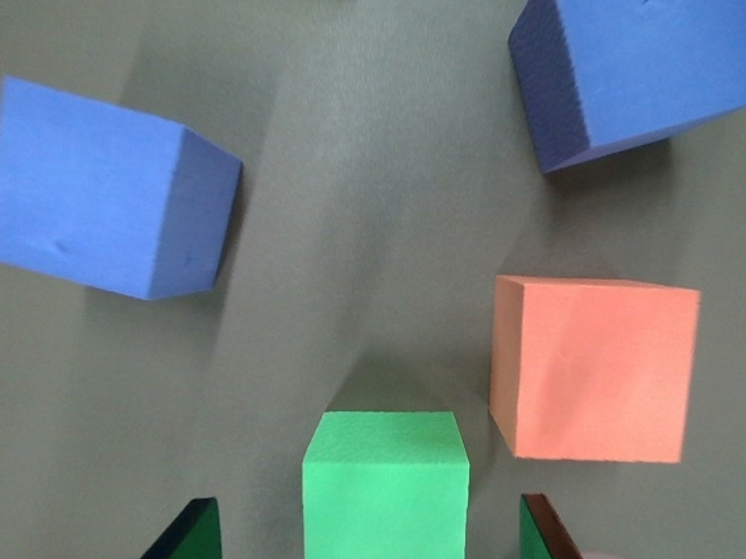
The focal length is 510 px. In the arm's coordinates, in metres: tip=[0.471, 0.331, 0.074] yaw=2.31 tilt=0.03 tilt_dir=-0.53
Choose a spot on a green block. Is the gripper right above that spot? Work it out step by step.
Green block: at (388, 475)
Going straight down, the gripper lands at: (373, 480)
Error right in the image ≈ 0.005 m
Error up in the image ≈ 0.002 m
Image right, in the arm's axes = (cos(yaw), sin(yaw)) = (cos(2.31), sin(2.31)) = (-0.674, 0.739)
Image up, in the arm's axes = (-sin(yaw), cos(yaw)) = (-0.739, -0.674)
Move = error right × image right + error up × image up = 0.005 × (-0.674, 0.739) + 0.002 × (-0.739, -0.674) = (-0.005, 0.002) m
Goal = tip + move = (0.471, 0.331) + (-0.005, 0.002) = (0.466, 0.333) m
Length of the move = √((-0.005)² + 0.002²) = 0.005 m
Lined up (within 0.02 m)? 0.005 < 0.02, so yes
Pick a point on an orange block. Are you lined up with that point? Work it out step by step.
Orange block: at (592, 355)
Going straight down, the gripper lands at: (373, 480)
Error right in the image ≈ 0.076 m
Error up in the image ≈ 0.045 m
Image right, in the arm's axes = (cos(yaw), sin(yaw)) = (cos(2.31), sin(2.31)) = (-0.674, 0.739)
Image up, in the arm's axes = (-sin(yaw), cos(yaw)) = (-0.739, -0.674)
Move = error right × image right + error up × image up = 0.076 × (-0.674, 0.739) + 0.045 × (-0.739, -0.674) = (-0.084, 0.026) m
Goal = tip + move = (0.471, 0.331) + (-0.084, 0.026) = (0.387, 0.357) m
Length of the move = √((-0.084)² + 0.026²) = 0.088 m
Lined up (within 0.02 m)? 0.088 ≥ 0.02, so no
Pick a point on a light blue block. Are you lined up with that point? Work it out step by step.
Light blue block: at (108, 197)
Going straight down, the gripper lands at: (373, 480)
Error right in the image ≈ -0.087 m
Error up in the image ≈ 0.100 m
Image right, in the arm's axes = (cos(yaw), sin(yaw)) = (cos(2.31), sin(2.31)) = (-0.674, 0.739)
Image up, in the arm's axes = (-sin(yaw), cos(yaw)) = (-0.739, -0.674)
Move = error right × image right + error up × image up = -0.087 × (-0.674, 0.739) + 0.100 × (-0.739, -0.674) = (-0.015, -0.132) m
Goal = tip + move = (0.471, 0.331) + (-0.015, -0.132) = (0.456, 0.199) m
Length of the move = √((-0.015)² + (-0.132)²) = 0.133 m
Lined up (within 0.02 m)? 0.133 ≥ 0.02, so no
